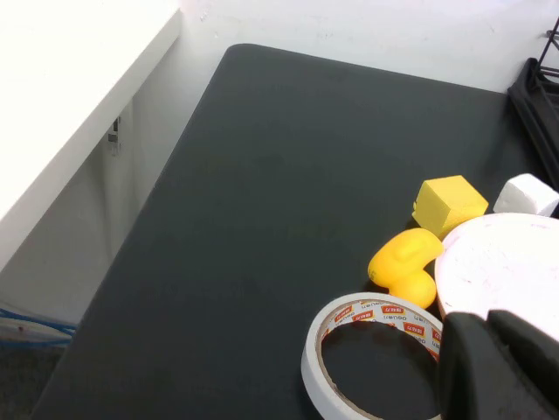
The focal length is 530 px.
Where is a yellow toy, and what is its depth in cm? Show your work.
Location: (447, 201)
Edges: (423, 183), (462, 222)
Size in the image = √((462 - 423)² + (222 - 183)²) = 55 px
Physical size ≈ 4.2 cm
Depth = focal length × physical size / size in the image = 530 × 4.2 / 55 = 40.5 cm
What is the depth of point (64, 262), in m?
0.958
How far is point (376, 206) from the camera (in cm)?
43.6
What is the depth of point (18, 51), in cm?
55.2
